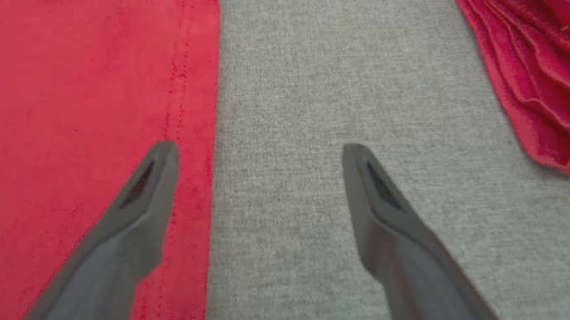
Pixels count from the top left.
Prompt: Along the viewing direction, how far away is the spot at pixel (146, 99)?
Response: about 0.149 m

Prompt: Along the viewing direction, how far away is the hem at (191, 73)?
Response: about 0.155 m

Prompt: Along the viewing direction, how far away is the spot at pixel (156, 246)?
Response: about 0.084 m

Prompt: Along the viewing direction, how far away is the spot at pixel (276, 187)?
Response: about 0.138 m

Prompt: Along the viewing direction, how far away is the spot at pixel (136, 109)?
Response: about 0.146 m

